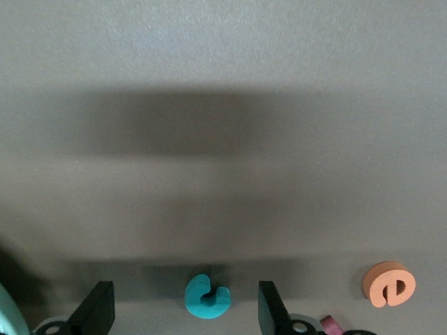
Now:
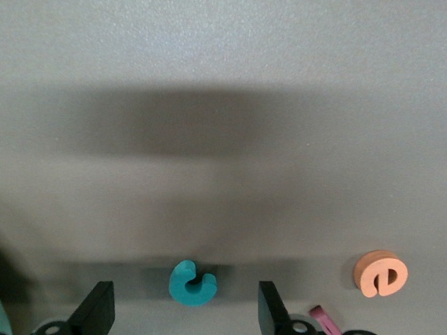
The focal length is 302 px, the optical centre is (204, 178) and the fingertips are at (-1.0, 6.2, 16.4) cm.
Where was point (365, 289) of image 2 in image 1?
[375, 300]
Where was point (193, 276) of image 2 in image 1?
[208, 290]
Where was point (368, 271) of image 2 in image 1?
[377, 282]
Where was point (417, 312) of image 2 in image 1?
[426, 321]
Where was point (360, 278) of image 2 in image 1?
[369, 289]
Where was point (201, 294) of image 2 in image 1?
[215, 307]
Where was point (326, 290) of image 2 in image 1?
[335, 300]
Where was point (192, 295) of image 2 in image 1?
[207, 308]
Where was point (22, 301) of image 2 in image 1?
[37, 301]
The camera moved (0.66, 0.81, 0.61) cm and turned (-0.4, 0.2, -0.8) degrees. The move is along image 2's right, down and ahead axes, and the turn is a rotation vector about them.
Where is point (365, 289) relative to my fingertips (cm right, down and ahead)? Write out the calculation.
Match in image 1: (375, 300)
Lens distortion: small
Corrected for the turn = (375, 300) rotated by (0.4, -0.2, 0.8) degrees = (371, 300)
Disparity in y = 300 - 289 = 11 px
Pixels from centre = 300 - 178 = 122 px
Depth = (focal length × move down - pixels from centre × move ahead) / disparity = (302 × 0.81 - 122 × 0.61) / 11 = (244.62 - 74.42) / 11 = 170.2 / 11 = 15.5 cm
Right of the camera ≈ 8.4 cm
Down from the camera ≈ 5.8 cm
From the fingertips = (right, down, depth) - fingertips = (8.4, 5.8, 15.5) - (-1.0, 6.2, 16.4) = (9.4, -0.4, -0.9) cm
Would the fingertips close on that exact spot? no
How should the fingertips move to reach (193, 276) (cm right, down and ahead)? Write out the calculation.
Match in image 1: (208, 290)
Lens distortion: small
Corrected for the turn = (208, 290) rotated by (0.4, -0.2, 0.8) degrees = (205, 288)
Disparity in x = 205 - 193 = 12 px
Pixels from centre = 205 - 204 = 1 px
Depth = (focal length × move right - pixels from centre × move ahead) / disparity = (302 × 0.66 - 1 × 0.61) / 12 = (199.32 - 0.61) / 12 = 198.71 / 12 = 16.6 cm
Right of the camera = (x - centre x) × depth / focal length = (193 - 204) × 16.6 / 302 = -0.6 cm
Down from the camera = (y - centre y) × depth / focal length = (276 - 178) × 16.6 / 302 = 5.4 cm
From the fingertips = (right, down, depth) - fingertips = (-0.6, 5.4, 16.6) - (-1.0, 6.2, 16.4) = (0.4, -0.8, 0.2) cm
Would the fingertips close on that exact spot? yes
